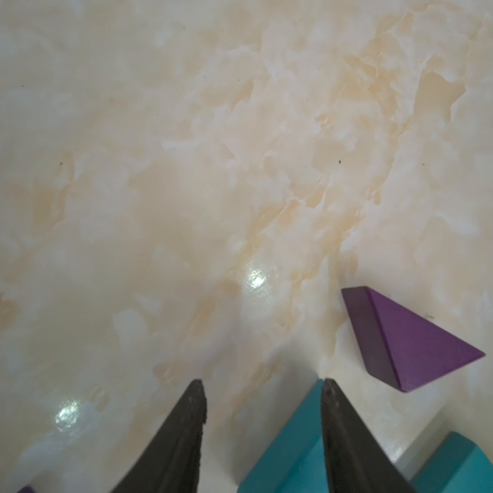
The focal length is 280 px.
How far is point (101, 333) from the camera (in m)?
0.127
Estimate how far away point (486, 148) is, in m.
0.170
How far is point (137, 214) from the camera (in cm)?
13.9
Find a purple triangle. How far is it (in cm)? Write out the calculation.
Pixel: (409, 350)
Edges: (381, 380), (417, 315)
Span in pixels = sqrt((417 - 381)^2 + (380 - 315)^2) = 74 px
True span ≈ 3.1 cm
Distance = focal length * true span / span in pixels = 280 * 3.1 / 74 = 11.7 cm
